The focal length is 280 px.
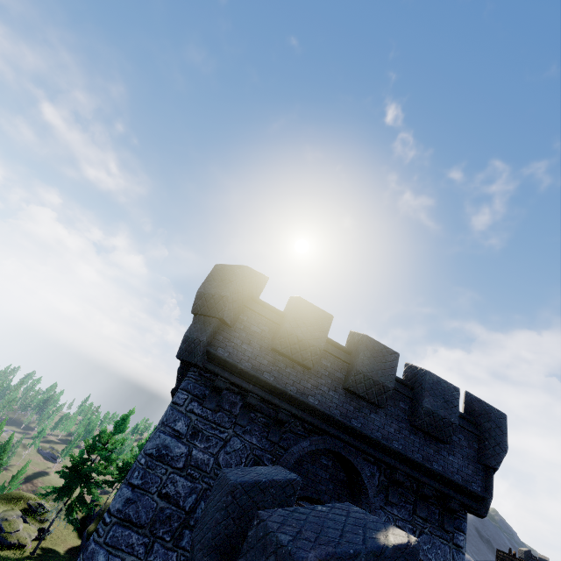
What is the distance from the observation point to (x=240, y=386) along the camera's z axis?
7.77 m

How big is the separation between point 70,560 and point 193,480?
3223cm

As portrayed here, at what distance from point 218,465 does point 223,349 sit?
2885 mm

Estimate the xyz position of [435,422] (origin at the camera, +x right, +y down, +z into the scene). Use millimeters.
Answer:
(4826, 4443, 8750)

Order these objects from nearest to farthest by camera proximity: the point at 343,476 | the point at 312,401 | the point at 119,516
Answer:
the point at 119,516 → the point at 312,401 → the point at 343,476

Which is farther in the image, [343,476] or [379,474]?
[343,476]

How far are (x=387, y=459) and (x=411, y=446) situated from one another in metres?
0.96

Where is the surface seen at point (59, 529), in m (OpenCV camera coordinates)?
(-23.94, 26.88, 30.34)

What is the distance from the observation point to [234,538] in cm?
463

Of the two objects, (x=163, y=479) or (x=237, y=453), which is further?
(x=237, y=453)

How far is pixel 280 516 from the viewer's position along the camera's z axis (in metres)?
3.31

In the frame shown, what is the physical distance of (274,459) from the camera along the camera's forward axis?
25.1 ft

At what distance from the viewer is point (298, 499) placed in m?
8.43

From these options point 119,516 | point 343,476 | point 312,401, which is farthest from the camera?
point 343,476

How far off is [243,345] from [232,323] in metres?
0.73

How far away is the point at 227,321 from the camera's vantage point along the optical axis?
8.02 metres

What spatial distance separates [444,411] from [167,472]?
8226 mm

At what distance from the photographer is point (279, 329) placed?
28.4ft

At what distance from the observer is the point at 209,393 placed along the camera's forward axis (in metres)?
7.70

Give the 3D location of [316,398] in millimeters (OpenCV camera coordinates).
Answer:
(1041, 3458, 8227)

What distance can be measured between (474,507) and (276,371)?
740 cm

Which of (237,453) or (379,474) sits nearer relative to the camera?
(237,453)

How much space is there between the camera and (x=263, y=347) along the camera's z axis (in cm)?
832
